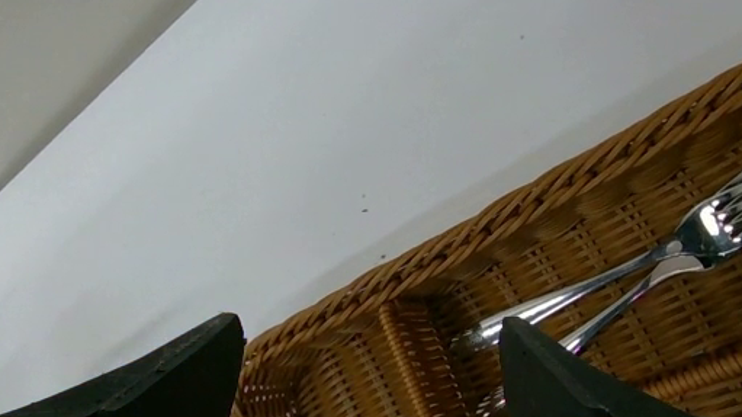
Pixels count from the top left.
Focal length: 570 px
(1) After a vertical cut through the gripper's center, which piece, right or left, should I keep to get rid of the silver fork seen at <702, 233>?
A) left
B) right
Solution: A
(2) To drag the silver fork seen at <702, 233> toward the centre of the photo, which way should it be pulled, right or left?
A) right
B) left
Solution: B
